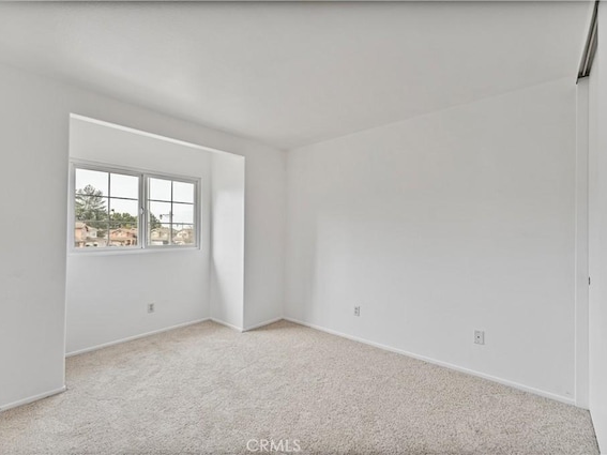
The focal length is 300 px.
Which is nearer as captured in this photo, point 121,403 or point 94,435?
point 94,435

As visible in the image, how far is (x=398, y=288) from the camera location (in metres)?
3.04

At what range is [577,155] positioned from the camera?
6.76ft

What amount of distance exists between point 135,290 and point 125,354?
28.9 inches

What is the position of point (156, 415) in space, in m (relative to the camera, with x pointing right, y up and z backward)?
(-0.97, -1.25, -2.02)

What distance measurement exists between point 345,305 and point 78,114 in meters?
3.11

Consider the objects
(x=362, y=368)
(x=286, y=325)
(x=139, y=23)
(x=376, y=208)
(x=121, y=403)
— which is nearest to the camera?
(x=139, y=23)

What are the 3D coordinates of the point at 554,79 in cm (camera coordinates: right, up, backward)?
(184, 108, -215)

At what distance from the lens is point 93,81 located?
2.32 m

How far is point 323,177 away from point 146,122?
1.98 meters

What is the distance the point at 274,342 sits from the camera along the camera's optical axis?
11.0 feet

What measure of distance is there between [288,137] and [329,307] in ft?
6.99

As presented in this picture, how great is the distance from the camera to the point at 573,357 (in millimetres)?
2092

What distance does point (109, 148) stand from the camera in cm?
326

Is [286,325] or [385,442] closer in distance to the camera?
[385,442]

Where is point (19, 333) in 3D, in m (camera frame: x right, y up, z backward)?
(-2.00, -0.75, -2.17)

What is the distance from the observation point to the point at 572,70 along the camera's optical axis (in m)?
2.01

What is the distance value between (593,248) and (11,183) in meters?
3.94

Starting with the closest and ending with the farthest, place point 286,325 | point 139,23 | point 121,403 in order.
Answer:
point 139,23, point 121,403, point 286,325

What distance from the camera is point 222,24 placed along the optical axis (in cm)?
165

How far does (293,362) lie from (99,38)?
9.24ft

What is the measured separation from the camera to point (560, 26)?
5.29ft
